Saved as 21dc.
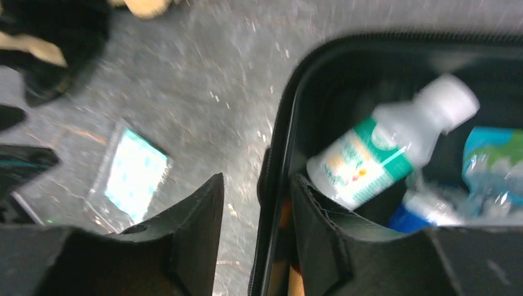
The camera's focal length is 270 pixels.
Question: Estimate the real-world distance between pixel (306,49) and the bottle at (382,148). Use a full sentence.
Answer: Measured in 3D, the distance from pixel (306,49) to the bottle at (382,148) is 110 millimeters.

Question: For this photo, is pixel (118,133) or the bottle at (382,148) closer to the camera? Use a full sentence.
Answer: Of pixel (118,133) and the bottle at (382,148), the one in front from the camera's view is the bottle at (382,148).

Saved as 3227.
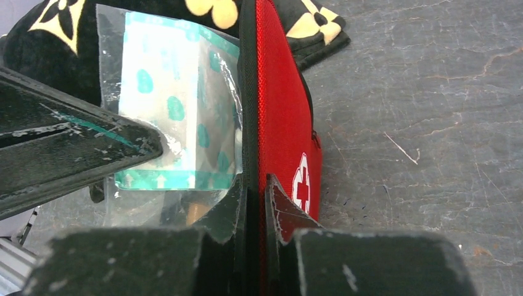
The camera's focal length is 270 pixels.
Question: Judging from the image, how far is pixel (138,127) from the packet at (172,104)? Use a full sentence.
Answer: The direct distance between pixel (138,127) and the packet at (172,104) works out to 20 millimeters.

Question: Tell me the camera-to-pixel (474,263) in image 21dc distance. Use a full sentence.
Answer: Pixel (474,263) in image 21dc lies at roughly 31 millimeters from the camera.

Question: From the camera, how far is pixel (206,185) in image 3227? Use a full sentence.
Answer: From the lens, pixel (206,185) in image 3227 is about 131 millimeters away.

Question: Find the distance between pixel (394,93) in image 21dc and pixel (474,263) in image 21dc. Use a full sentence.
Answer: Pixel (474,263) in image 21dc lies at a distance from pixel (394,93) in image 21dc of about 189 millimeters.

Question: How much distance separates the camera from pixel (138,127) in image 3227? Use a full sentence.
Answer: The estimated depth of pixel (138,127) in image 3227 from the camera is 116 millimeters.

